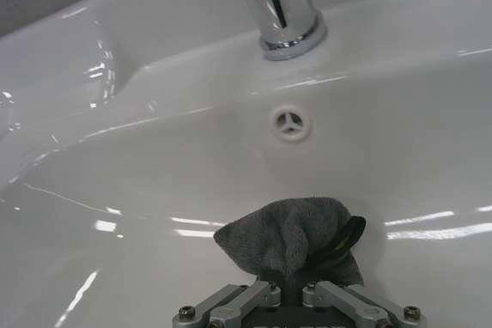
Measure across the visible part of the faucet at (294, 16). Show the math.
Physical span: about 4.1 cm
Opposite edges: (259, 28), (316, 9)
Span in pixels = sqrt((316 - 259)^2 + (28 - 9)^2) = 60 px
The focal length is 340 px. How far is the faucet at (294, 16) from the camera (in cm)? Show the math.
Depth = focal length * physical span / span in pixels = 340 * 4.1 / 60 = 23.2 cm
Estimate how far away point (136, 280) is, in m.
0.309
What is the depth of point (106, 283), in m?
0.313
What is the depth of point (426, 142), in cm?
20.5
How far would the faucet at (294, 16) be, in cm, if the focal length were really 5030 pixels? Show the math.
Depth = focal length * physical span / span in pixels = 5030 * 4.1 / 60 = 343.7 cm
